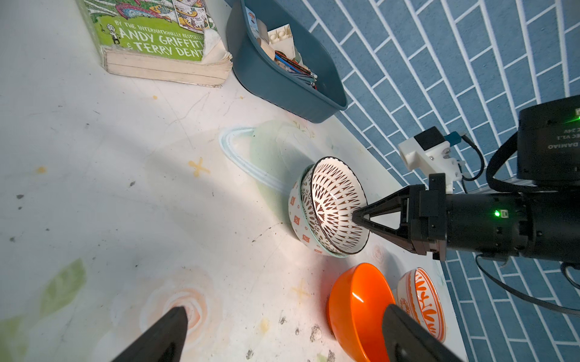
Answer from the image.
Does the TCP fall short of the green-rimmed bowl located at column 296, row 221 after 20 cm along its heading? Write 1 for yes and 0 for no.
0
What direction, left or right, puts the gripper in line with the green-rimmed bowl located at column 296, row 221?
right
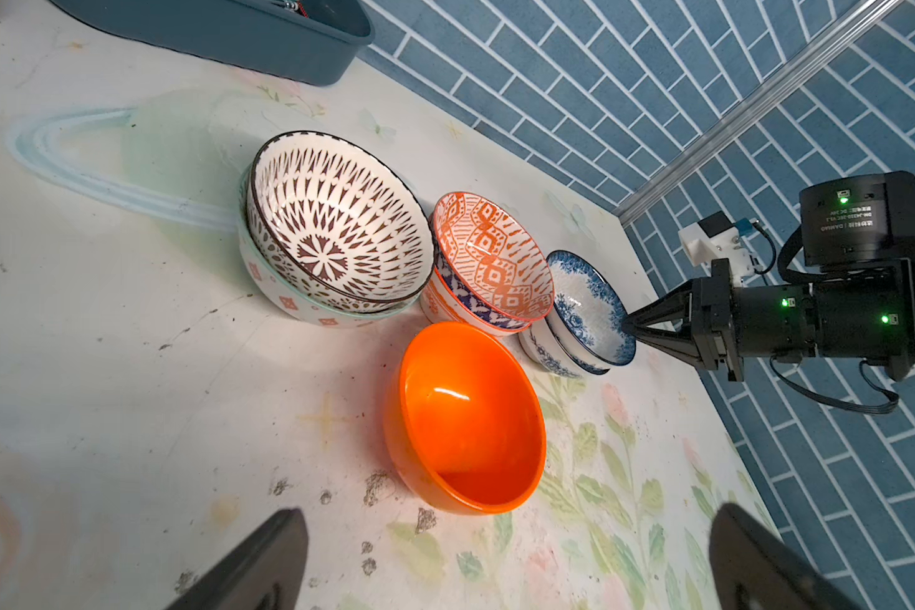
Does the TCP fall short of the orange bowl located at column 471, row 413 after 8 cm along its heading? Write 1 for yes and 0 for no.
1
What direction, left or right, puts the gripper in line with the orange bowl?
left
